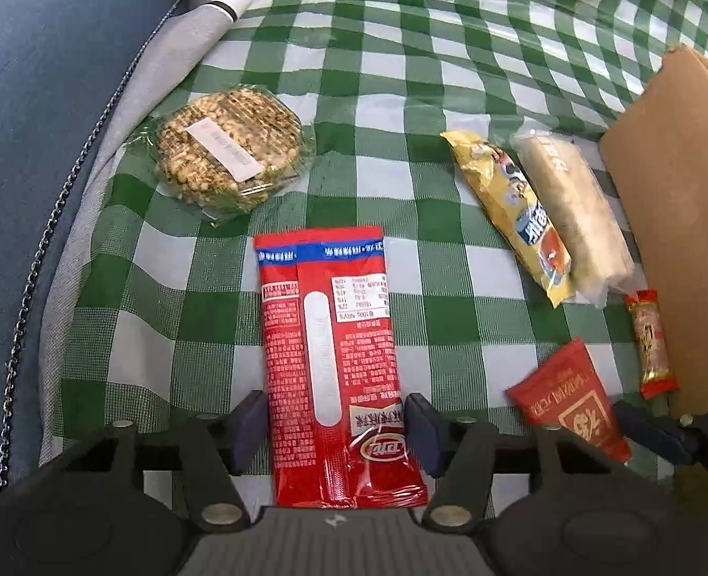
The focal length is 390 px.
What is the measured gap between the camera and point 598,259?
0.195 metres

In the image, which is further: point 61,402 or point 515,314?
point 515,314

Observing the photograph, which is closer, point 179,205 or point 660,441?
point 660,441

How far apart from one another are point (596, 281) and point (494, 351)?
0.257 feet

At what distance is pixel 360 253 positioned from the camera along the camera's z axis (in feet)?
0.619

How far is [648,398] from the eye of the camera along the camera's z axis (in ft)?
0.597

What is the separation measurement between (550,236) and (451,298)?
0.068 m

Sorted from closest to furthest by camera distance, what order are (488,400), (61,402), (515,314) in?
(61,402) → (488,400) → (515,314)

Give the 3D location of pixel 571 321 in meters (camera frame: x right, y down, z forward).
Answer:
(0.127, 0.018, 0.202)

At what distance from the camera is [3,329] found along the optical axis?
0.118 m

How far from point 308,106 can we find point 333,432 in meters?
0.204

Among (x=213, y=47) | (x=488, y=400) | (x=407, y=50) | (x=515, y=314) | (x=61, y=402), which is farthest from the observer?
(x=407, y=50)

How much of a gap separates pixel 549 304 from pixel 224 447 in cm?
18.9

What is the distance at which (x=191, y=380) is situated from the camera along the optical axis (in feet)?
0.529

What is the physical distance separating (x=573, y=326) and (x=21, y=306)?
292mm

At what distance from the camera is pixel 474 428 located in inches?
3.61

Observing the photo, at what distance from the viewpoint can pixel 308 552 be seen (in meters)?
0.049

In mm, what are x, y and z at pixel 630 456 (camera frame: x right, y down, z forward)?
(152, 89, 158)

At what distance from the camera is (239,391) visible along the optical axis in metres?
0.164

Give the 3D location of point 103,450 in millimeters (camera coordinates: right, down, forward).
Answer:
(-59, 38, 72)

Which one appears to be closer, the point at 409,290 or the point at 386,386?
the point at 386,386

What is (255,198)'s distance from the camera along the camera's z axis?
0.645 feet
